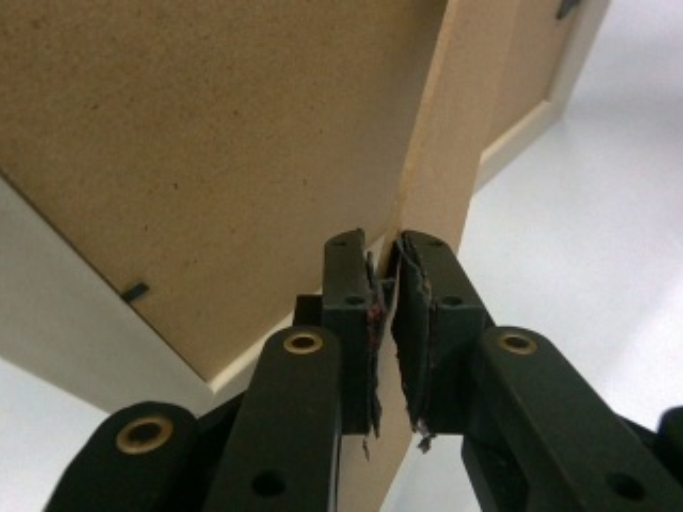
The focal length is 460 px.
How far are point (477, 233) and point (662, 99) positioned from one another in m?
0.14

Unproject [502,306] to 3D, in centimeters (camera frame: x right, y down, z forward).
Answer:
(6.8, 2.1, 19.6)

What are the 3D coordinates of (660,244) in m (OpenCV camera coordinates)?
(0.142, -0.005, 0.206)

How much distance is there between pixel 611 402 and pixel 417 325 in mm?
129

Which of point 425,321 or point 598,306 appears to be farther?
point 598,306

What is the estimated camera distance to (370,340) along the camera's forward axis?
80mm

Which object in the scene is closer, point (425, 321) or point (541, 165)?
point (425, 321)

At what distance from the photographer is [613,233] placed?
0.21m

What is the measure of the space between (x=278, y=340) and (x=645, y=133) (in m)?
0.26

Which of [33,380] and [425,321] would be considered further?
[33,380]

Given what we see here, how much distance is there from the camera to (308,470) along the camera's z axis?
0.161ft

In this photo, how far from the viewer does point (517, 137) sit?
0.24 m

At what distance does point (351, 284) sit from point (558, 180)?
186mm

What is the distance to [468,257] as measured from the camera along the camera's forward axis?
21.1cm

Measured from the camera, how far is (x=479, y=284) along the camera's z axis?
0.664 ft

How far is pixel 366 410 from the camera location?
8.1 cm

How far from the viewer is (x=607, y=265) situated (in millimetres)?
202
